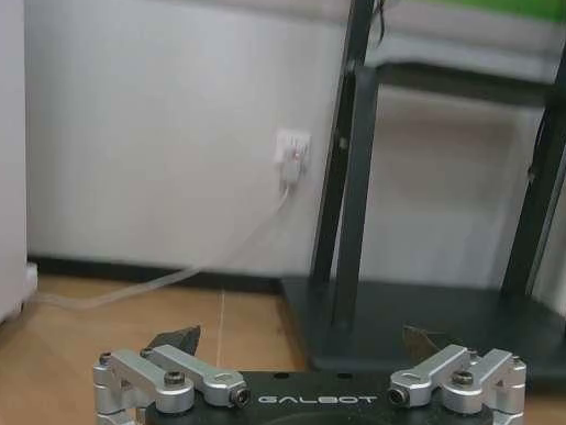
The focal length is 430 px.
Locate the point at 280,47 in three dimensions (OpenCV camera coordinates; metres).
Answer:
(-0.005, -0.388, 1.032)

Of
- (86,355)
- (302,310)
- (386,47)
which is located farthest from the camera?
(386,47)

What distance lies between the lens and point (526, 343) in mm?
809

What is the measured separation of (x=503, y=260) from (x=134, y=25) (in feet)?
3.746

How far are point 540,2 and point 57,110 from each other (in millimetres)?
1183

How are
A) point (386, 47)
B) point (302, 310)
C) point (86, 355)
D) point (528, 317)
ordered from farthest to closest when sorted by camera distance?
point (386, 47)
point (528, 317)
point (302, 310)
point (86, 355)

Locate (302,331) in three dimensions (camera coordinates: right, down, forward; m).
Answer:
(0.035, 0.211, 0.752)

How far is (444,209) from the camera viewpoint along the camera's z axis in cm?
116.6

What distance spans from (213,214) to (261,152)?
20.2 centimetres

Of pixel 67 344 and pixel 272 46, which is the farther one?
pixel 272 46

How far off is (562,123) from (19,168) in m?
1.157

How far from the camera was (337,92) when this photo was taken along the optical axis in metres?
1.022

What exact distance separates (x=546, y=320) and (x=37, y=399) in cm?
99.7

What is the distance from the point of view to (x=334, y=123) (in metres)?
1.005

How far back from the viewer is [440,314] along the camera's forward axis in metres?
0.892

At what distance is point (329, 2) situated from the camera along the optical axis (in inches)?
40.06

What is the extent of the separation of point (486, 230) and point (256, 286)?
65.6 cm

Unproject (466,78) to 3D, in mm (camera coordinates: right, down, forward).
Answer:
(320, -233, 759)

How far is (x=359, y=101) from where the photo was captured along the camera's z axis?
795mm

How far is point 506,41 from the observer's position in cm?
107.3

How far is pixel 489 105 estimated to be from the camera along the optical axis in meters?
1.100

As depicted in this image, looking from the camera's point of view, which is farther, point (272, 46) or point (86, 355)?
point (272, 46)
